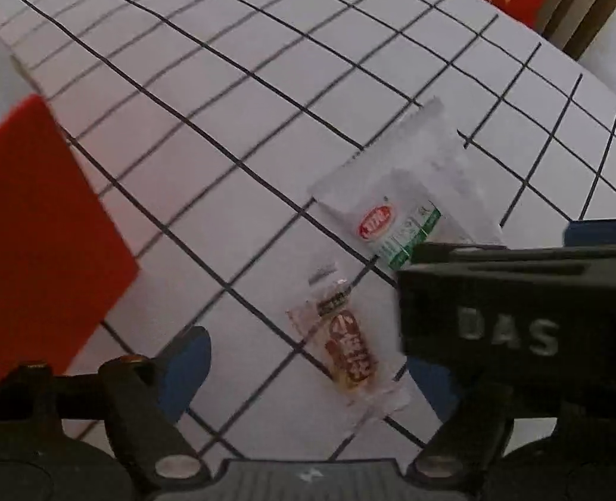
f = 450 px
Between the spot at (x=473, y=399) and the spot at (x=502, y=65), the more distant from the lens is the spot at (x=502, y=65).
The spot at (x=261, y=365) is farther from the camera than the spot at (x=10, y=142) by 8.7 centimeters.
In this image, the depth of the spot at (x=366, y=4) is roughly 26.1 centimeters.
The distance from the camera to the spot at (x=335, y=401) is 16.4 centimeters.
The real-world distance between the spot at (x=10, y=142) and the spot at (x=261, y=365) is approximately 11.9 centimeters.
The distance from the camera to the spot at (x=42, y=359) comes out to 13.4 centimeters.
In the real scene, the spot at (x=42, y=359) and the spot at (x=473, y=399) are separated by 13.7 centimeters, point to point.
